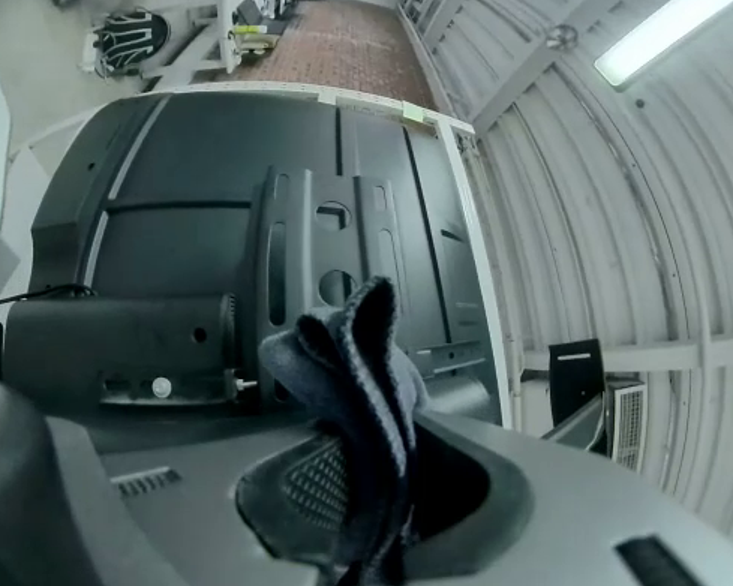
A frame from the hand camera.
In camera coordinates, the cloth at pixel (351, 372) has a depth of 73 mm.
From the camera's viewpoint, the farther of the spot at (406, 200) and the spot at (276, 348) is the spot at (406, 200).
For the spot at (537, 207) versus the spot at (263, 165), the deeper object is the spot at (537, 207).
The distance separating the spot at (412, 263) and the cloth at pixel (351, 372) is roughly 259 mm.
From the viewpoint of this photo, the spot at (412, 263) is 312 mm away.
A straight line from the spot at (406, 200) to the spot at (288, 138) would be 207 mm long.
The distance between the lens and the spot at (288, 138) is 302 mm.
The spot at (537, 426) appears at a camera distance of 1000 mm.
